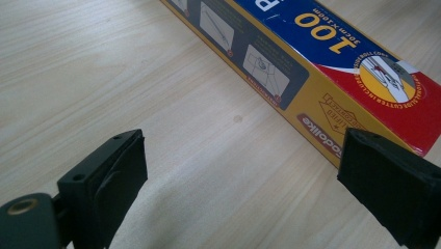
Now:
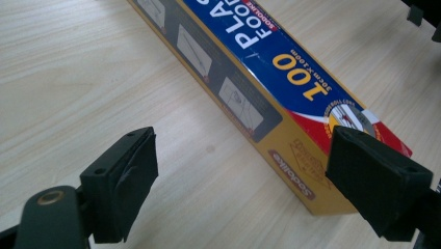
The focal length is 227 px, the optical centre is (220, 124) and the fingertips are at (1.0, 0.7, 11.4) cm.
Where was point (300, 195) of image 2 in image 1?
[334, 160]
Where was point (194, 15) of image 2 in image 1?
out of view
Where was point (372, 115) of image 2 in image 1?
[410, 66]
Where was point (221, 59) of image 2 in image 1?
[242, 26]
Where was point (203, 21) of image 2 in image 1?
out of view
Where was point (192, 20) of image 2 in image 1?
out of view
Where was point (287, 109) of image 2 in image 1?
[313, 62]
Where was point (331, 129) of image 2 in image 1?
[362, 79]
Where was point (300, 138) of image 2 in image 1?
[329, 92]
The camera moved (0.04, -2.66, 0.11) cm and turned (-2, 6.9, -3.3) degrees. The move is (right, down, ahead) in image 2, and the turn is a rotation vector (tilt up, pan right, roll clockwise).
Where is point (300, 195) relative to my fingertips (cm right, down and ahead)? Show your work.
In image 1: (334, 160)
Lens distortion: small
Corrected for the turn = (334, 160) rotated by (2, -6.9, 3.3) degrees = (299, 156)
Shift in y = 156 − 195 = -39 px
Pixels from centre = 156 − 124 = 32 px
Depth = (focal length × move down − pixels from centre × move ahead) / shift = (227 × (-2.66) − 32 × 0.11) / (-39) = (-603.82 − 3.52) / (-39) = -607.34 / (-39) = 15.6 cm
Right of the camera = (x − centre x) × depth / focal length = (300 − 220) × 15.6 / 227 = 5.5 cm
Down from the camera = (y − centre y) × depth / focal length = (195 − 124) × 15.6 / 227 = 4.9 cm
Offset = (right, down, depth) − fingertips = (5.5, 4.9, 15.6) − (1.0, 0.7, 11.4) = (4.5, 4.2, 4.2) cm
Between the fingers? no
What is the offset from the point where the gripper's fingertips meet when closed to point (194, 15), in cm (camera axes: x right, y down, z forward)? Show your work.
In image 1: out of view, so can't triangulate
Estimated depth ≈ 13.8 cm
Right of the camera = (x − centre x) × depth / focal length = (194 − 220) × 13.8 / 227 = -1.6 cm
Down from the camera = (y − centre y) × depth / focal length = (15 − 124) × 13.8 / 227 = -6.6 cm
Offset = (right, down, depth) − fingertips = (-1.6, -6.6, 13.8) − (1.0, 0.7, 11.4) = (-2.6, -7.3, 2.4) cm
Between the fingers? no
